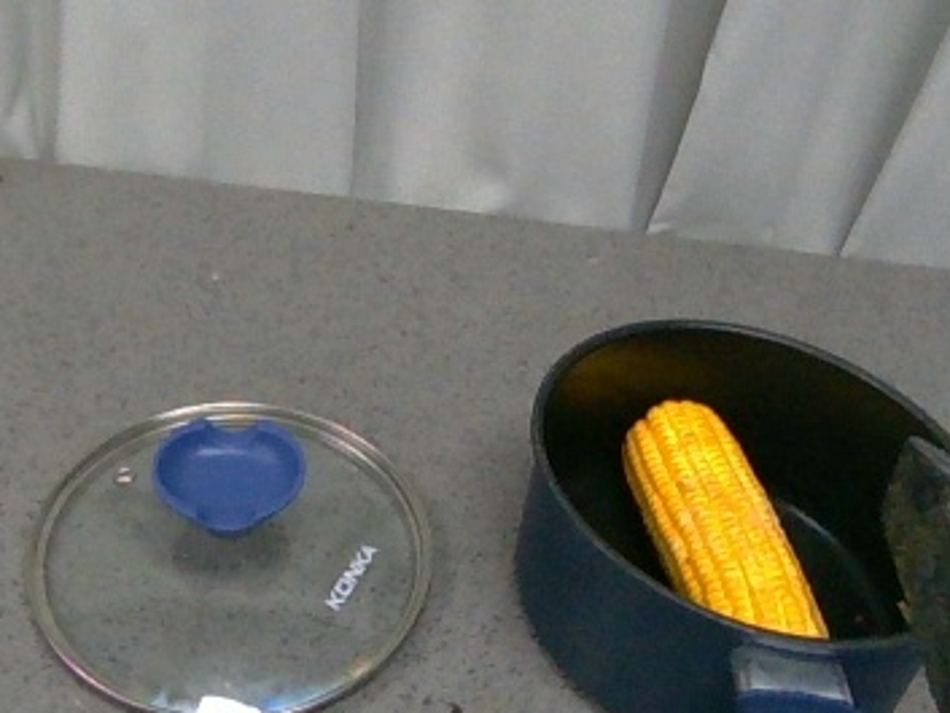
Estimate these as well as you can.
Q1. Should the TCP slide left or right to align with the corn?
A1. Right.

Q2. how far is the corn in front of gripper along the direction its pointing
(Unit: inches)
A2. Around 8.8 in.

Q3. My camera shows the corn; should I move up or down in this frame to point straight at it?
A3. Down.

